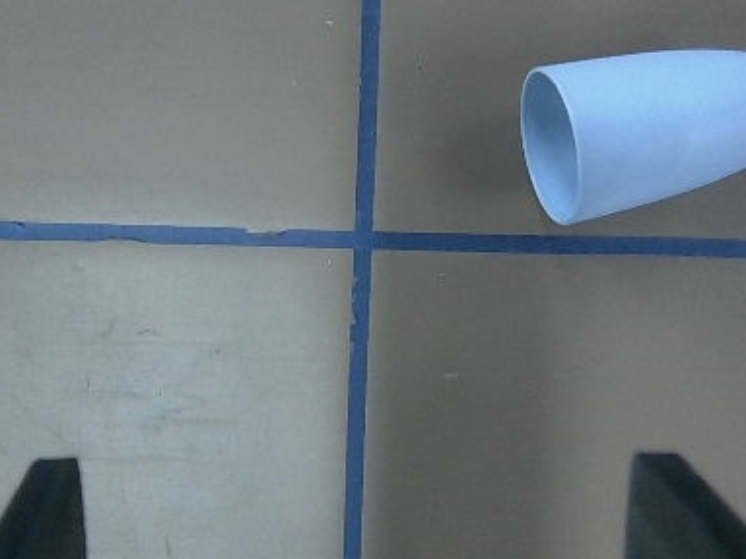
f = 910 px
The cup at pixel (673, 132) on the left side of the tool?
no

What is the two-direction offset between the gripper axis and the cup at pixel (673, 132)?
15.8 cm right, then 3.9 cm up

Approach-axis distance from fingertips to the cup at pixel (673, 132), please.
roughly 27.3 cm

